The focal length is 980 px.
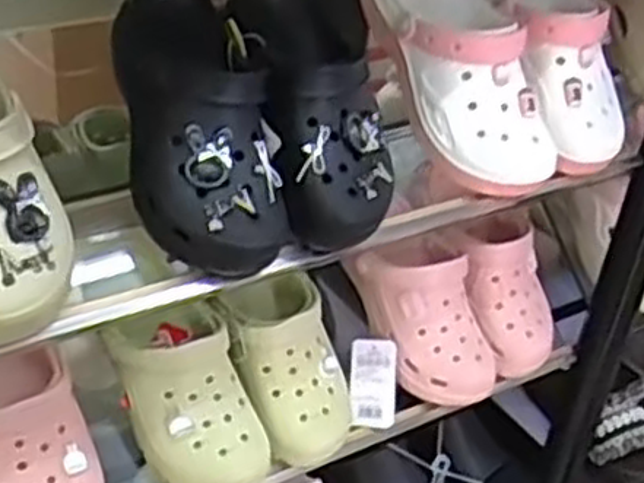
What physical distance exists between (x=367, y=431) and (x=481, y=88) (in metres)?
0.363

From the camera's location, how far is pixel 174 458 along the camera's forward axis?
87.3 centimetres

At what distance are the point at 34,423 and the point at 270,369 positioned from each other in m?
0.223

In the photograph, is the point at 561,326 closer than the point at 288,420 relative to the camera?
No

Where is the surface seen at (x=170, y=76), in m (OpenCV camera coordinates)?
(-0.108, -0.117, 0.714)

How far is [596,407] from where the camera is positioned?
4.145 ft

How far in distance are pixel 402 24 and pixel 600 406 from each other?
0.621m

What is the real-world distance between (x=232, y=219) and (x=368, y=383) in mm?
357

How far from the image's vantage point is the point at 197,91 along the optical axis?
2.370 feet

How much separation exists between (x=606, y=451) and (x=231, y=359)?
1.999ft

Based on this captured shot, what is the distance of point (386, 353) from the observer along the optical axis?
1015mm

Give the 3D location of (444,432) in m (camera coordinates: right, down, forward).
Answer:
(0.149, 0.232, 1.175)

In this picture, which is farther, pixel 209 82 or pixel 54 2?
pixel 54 2

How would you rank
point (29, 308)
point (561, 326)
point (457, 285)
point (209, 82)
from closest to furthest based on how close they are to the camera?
1. point (29, 308)
2. point (209, 82)
3. point (457, 285)
4. point (561, 326)

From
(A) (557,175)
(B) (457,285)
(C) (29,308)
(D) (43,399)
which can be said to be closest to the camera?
(C) (29,308)

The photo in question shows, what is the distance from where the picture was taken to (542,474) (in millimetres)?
1298

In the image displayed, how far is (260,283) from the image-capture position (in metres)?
1.011

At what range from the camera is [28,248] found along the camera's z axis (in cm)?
64.7

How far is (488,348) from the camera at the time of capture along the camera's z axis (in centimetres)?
104.0

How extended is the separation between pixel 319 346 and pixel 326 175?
0.788ft

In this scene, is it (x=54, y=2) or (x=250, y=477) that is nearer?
(x=250, y=477)

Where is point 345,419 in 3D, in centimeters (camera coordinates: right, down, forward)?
(2.3, 17.6, 96.0)

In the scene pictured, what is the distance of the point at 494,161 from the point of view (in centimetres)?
87.1
